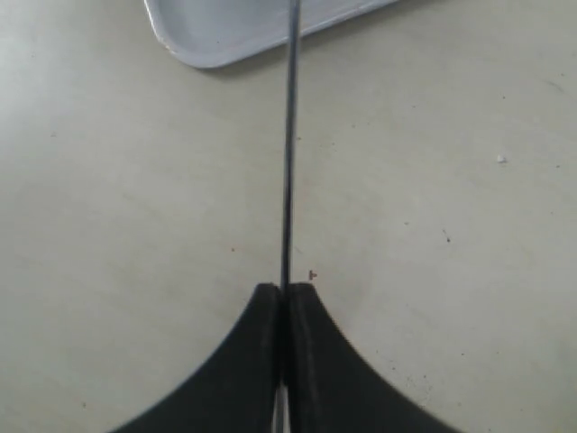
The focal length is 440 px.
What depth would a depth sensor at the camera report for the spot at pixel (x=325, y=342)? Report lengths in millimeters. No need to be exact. 86mm
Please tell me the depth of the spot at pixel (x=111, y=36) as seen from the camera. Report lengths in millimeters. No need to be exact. 253mm
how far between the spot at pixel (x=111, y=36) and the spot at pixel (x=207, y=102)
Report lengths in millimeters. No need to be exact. 68mm
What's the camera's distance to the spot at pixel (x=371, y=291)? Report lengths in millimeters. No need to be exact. 230mm
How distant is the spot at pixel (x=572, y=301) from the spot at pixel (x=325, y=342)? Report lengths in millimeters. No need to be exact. 190mm
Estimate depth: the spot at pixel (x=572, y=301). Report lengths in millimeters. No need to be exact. 220mm
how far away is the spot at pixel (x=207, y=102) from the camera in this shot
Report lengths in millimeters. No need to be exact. 246mm
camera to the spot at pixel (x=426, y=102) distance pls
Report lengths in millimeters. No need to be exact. 233mm
